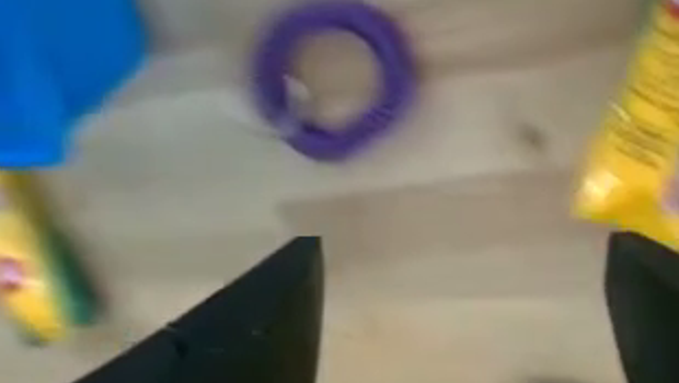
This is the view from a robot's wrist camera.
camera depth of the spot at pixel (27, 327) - 30.9 cm
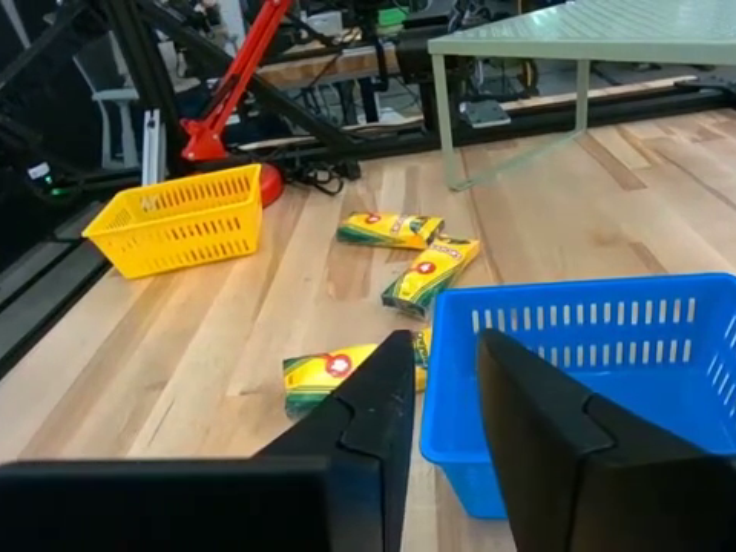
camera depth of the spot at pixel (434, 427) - 20.5 cm
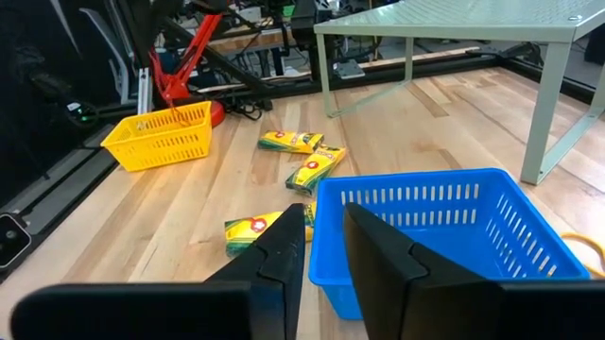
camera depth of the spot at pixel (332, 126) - 51.0 cm
